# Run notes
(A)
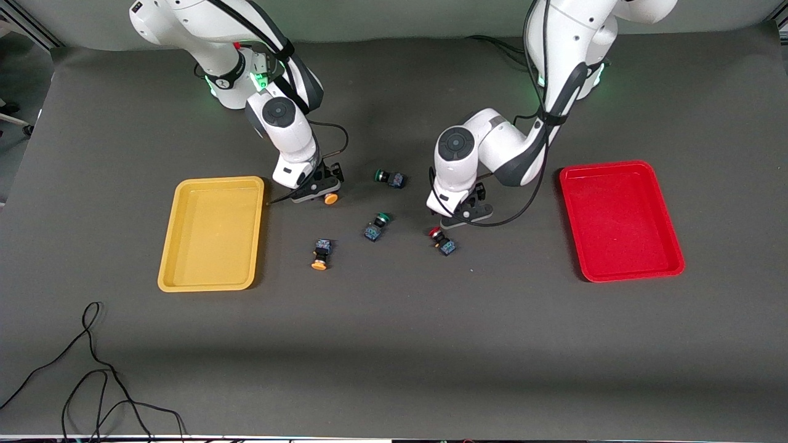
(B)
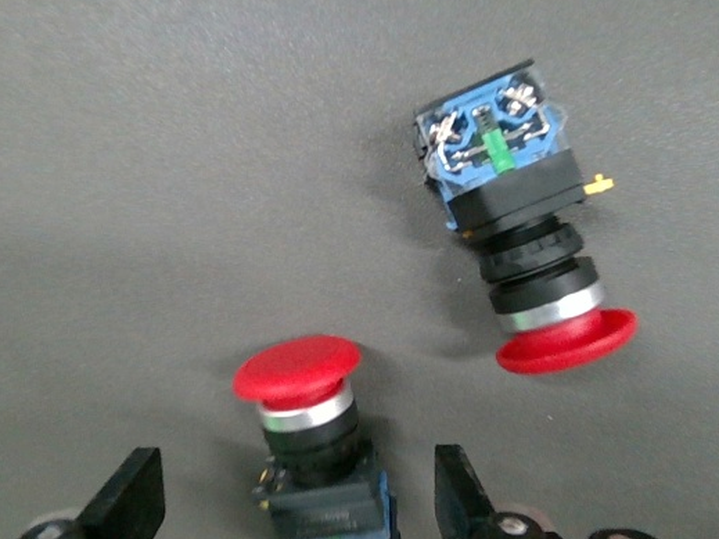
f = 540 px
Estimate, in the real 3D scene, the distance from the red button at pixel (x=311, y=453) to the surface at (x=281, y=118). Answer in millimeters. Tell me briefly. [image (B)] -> Best guess: 103 mm.
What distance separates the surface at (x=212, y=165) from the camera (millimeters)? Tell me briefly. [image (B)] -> About 173 mm.
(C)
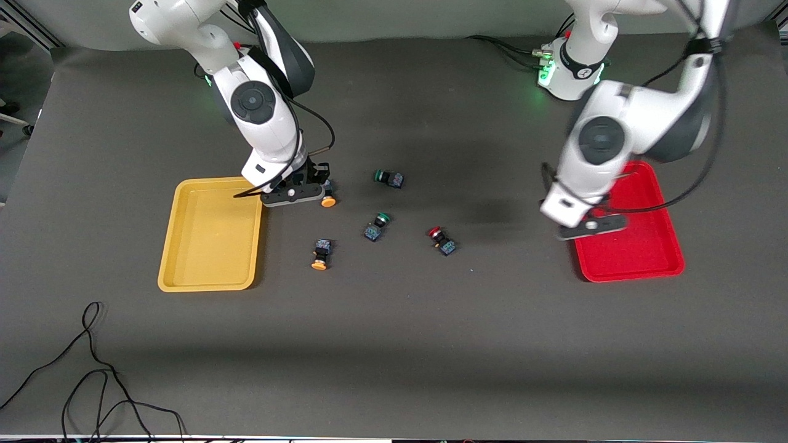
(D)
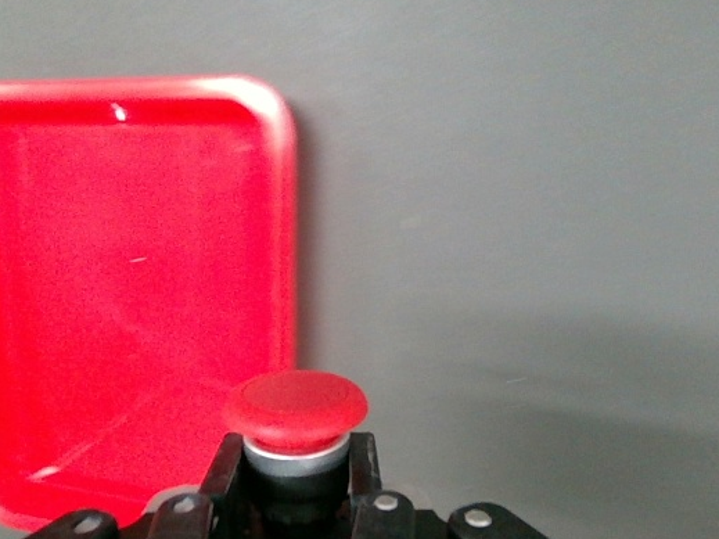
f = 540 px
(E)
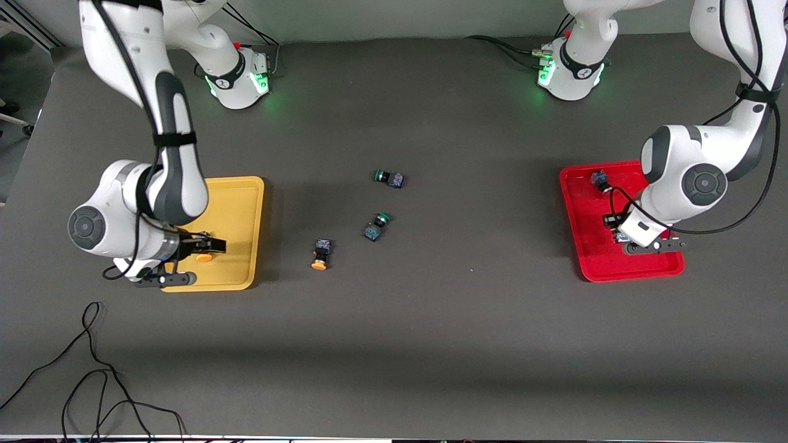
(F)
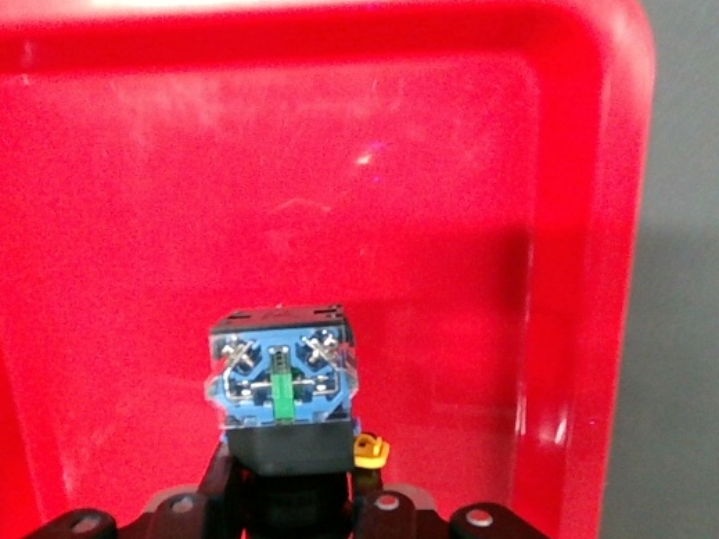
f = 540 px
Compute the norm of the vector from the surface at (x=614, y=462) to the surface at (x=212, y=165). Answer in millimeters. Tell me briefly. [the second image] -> roughly 162 mm
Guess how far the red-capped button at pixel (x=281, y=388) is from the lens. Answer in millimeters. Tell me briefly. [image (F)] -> That's 127 mm.
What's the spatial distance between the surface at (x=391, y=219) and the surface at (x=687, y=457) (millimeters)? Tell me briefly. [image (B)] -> Looks like 121 mm.
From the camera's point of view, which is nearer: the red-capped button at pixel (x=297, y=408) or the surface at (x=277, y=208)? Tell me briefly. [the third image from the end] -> The red-capped button at pixel (x=297, y=408) is closer to the camera.
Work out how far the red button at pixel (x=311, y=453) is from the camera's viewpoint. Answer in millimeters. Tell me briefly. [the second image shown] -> 156 mm or so.
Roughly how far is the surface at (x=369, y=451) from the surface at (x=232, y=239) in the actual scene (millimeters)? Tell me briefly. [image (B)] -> About 82 mm, straight-line.
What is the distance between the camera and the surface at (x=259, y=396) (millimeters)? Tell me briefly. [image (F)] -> About 129 mm from the camera.
